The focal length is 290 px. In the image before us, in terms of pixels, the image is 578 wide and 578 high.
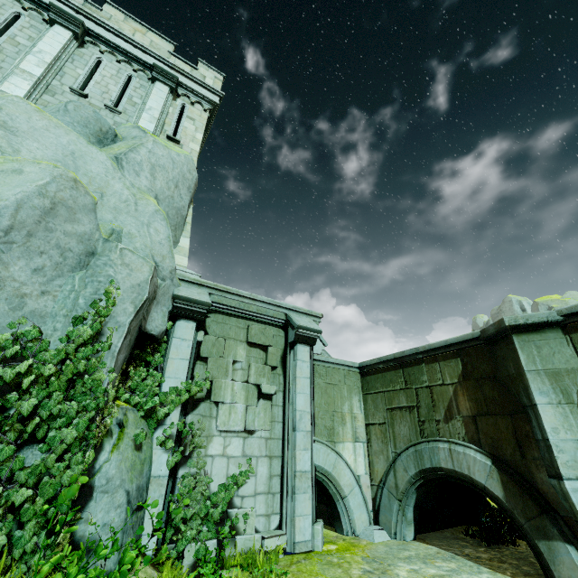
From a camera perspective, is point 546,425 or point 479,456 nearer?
point 546,425

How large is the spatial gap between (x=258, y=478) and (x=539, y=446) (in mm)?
6055

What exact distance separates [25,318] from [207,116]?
11.0 metres

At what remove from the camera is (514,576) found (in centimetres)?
575

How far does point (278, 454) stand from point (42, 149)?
8663mm

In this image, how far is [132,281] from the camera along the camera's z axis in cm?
526

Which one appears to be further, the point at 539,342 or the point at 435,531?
the point at 435,531

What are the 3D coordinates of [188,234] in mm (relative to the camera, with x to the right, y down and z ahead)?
(-3106, -1685, 8914)

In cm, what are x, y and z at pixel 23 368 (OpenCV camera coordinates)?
(-334, 100, 364)

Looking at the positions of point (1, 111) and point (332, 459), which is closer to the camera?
point (1, 111)

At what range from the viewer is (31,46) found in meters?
8.74

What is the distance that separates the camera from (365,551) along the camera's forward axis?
6859mm

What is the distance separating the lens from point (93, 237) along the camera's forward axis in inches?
203

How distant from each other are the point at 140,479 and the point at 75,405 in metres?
2.06

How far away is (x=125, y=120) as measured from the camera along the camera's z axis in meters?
9.66

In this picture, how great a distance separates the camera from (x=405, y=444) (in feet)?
27.1

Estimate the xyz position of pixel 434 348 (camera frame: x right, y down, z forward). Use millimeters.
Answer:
(4120, 1671, 8164)

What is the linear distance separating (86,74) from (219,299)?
890cm

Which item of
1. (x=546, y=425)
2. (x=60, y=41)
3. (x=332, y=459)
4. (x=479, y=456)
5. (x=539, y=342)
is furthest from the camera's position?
(x=60, y=41)

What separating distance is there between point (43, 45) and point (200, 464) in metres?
12.8

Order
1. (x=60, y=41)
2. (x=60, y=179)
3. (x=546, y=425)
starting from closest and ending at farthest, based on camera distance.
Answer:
(x=60, y=179)
(x=546, y=425)
(x=60, y=41)

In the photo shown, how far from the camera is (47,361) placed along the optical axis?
3.88 meters

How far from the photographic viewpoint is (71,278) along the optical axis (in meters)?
4.72
